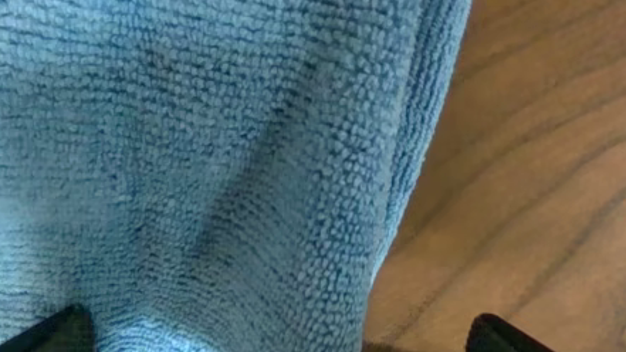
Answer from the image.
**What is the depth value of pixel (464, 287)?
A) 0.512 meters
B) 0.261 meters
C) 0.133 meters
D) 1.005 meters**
C

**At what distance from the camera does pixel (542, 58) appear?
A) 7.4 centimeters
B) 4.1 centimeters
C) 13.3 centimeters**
C

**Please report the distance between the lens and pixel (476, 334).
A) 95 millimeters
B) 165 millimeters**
A

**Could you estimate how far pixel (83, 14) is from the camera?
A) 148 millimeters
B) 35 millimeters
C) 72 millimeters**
C

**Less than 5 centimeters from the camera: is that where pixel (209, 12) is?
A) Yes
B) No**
B

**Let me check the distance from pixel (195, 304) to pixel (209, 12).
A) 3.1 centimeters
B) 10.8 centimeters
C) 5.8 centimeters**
C

